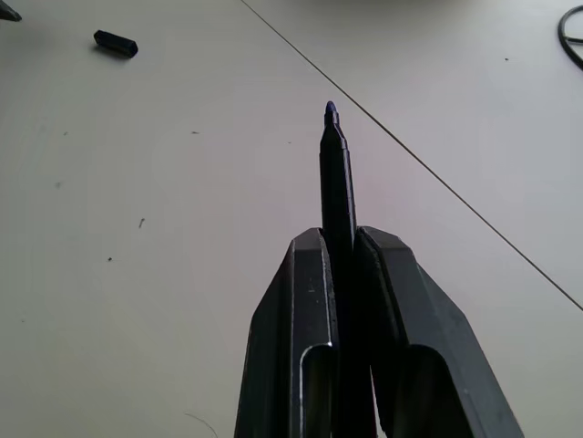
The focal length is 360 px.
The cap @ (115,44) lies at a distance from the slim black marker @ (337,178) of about 10.7 in.
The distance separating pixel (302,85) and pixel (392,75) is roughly 3.1 in.
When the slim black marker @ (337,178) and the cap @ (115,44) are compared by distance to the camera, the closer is the slim black marker.
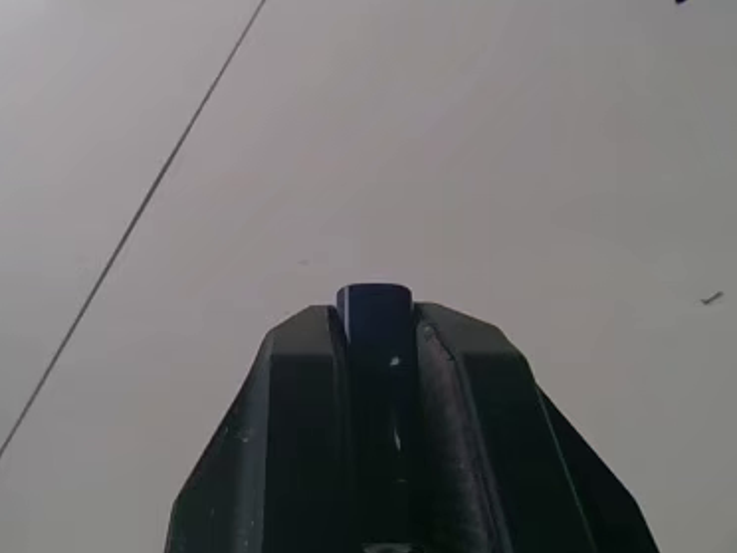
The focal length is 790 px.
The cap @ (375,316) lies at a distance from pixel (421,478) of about 0.8 in.
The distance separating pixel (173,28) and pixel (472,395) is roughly 11.8 in.
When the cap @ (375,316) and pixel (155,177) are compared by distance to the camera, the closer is the cap @ (375,316).
